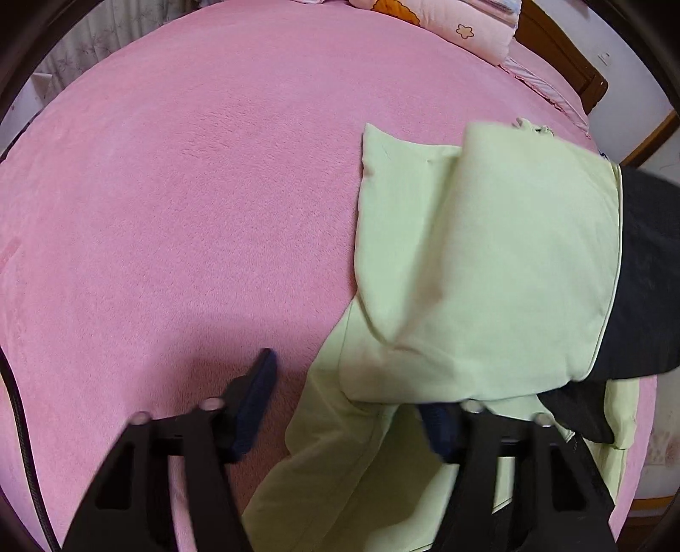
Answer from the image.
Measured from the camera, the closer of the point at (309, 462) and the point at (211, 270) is the point at (309, 462).
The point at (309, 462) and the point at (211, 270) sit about 10 cm from each other.
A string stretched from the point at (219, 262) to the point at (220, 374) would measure 5 cm.
